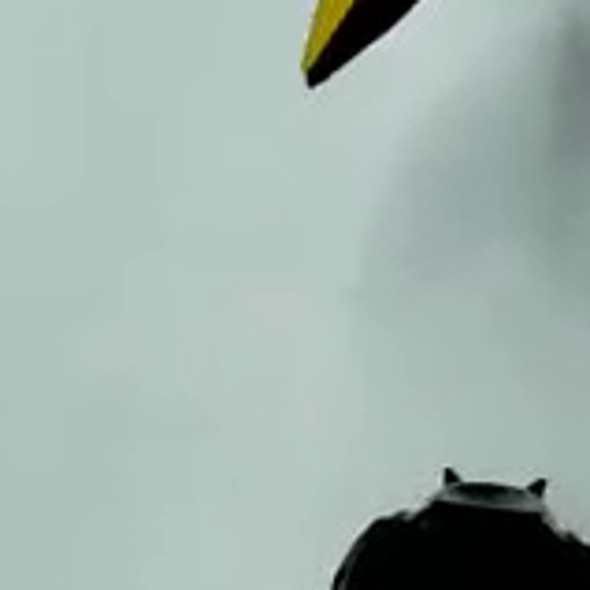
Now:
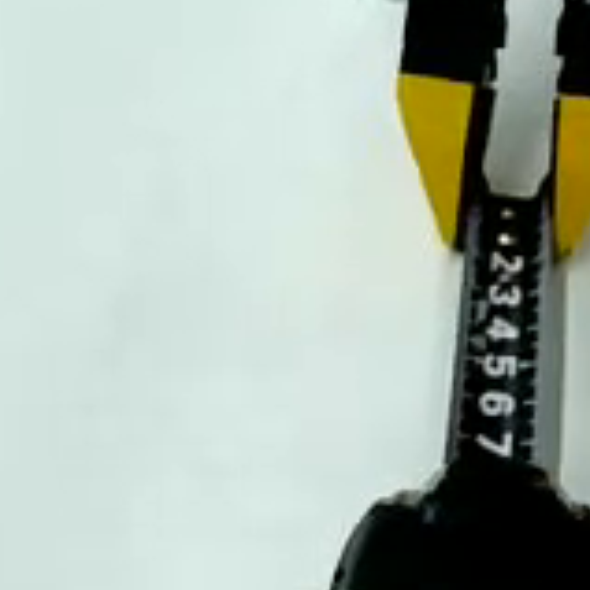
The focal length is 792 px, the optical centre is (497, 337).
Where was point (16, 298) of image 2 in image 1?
[56, 312]
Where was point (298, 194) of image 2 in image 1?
[332, 239]
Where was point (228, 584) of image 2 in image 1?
out of view
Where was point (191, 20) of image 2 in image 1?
[242, 71]
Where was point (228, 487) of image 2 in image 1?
[243, 501]
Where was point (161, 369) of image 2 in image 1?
[190, 388]
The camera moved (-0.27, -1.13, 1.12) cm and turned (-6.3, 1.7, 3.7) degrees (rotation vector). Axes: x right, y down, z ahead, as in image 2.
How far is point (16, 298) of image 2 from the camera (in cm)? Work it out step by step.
Match in image 1: (56, 312)
Lens distortion: too large to triangulate
Depth by eye ≈ 20.9 cm
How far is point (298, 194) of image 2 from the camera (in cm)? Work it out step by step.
Match in image 1: (332, 239)
Lens distortion: too large to triangulate
Depth by eye ≈ 22.9 cm
